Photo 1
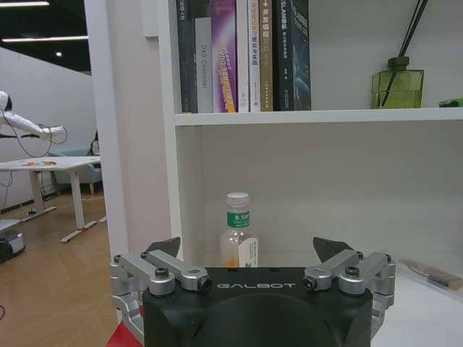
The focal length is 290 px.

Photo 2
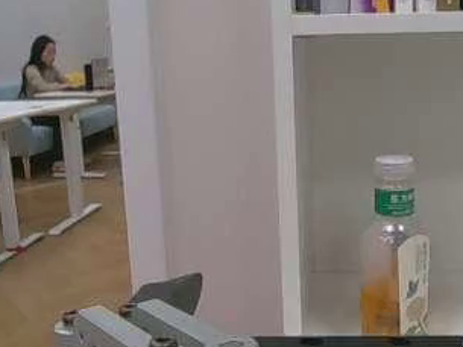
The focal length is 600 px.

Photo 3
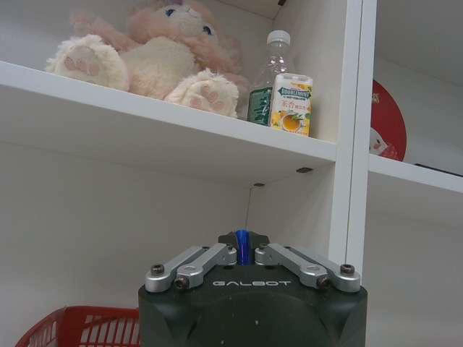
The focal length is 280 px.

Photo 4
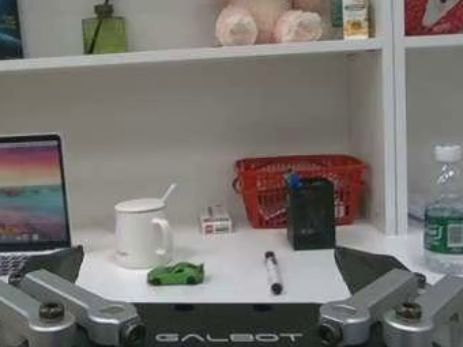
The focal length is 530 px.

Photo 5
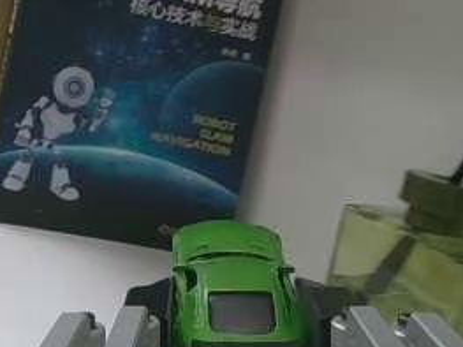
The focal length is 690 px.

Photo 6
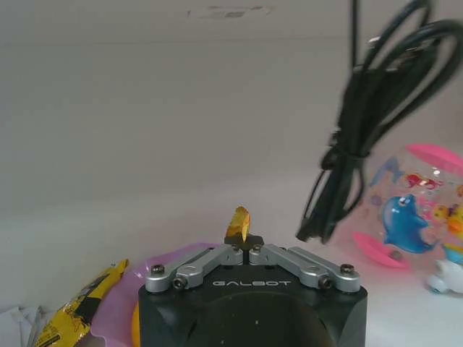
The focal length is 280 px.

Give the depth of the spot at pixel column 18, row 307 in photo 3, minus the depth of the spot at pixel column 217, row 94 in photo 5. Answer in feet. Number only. -0.4
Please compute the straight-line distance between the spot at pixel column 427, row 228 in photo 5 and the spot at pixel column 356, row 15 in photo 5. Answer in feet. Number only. 0.6
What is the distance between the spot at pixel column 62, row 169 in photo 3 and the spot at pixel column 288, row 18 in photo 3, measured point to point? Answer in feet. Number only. 1.4
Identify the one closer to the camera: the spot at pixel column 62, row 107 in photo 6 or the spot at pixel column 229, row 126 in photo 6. spot at pixel column 62, row 107 in photo 6
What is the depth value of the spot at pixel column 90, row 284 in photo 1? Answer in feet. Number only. 6.6
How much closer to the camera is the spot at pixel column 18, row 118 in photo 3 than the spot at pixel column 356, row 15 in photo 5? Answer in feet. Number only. 0.6
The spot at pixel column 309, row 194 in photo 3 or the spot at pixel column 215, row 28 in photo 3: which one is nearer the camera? spot at pixel column 309, row 194 in photo 3
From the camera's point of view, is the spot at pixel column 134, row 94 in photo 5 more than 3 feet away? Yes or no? No
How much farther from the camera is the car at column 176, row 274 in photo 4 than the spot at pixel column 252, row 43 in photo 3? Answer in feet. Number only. 0.8
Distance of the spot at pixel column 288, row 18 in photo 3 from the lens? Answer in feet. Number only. 1.6
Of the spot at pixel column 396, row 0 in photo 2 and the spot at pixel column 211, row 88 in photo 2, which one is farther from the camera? spot at pixel column 211, row 88 in photo 2
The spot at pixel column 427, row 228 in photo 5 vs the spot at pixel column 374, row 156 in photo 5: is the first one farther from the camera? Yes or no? No
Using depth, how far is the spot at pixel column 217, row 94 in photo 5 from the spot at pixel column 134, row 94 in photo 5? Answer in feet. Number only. 0.2
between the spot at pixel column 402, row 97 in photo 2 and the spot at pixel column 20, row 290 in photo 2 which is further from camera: spot at pixel column 20, row 290 in photo 2
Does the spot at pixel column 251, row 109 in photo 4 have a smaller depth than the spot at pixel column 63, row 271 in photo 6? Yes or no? No
